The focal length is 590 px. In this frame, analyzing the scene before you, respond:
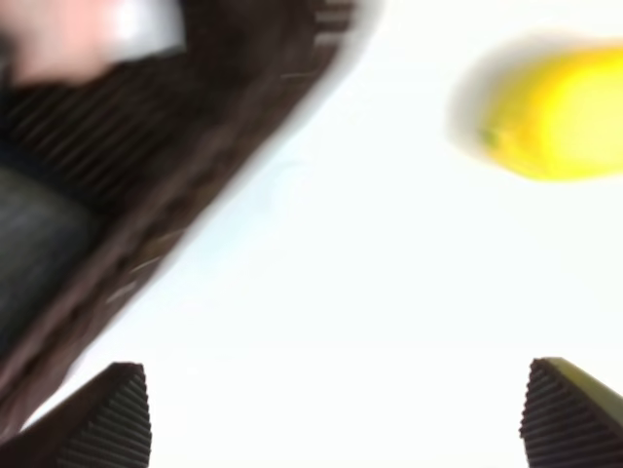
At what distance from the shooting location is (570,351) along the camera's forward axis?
252mm

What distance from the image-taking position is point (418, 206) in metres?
0.235

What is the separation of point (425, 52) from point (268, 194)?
8.0 cm

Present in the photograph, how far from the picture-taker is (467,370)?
247mm

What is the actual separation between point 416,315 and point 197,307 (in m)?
0.089

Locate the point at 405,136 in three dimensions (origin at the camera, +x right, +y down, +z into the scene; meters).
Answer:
(0.034, -0.039, 0.230)

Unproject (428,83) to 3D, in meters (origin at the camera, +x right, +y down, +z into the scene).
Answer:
(0.043, -0.059, 0.227)

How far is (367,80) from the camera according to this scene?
22.5cm

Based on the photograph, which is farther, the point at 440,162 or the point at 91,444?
the point at 440,162

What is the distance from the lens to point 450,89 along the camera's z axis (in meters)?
0.228

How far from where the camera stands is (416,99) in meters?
0.228

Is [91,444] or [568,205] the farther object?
[568,205]

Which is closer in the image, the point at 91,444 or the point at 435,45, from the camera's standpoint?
the point at 91,444

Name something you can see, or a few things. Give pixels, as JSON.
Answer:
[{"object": "rounded yellow lemon", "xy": [560, 117]}]

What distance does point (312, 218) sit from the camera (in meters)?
0.235

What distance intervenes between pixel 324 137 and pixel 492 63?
0.070 m

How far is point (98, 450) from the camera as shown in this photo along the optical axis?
97 mm
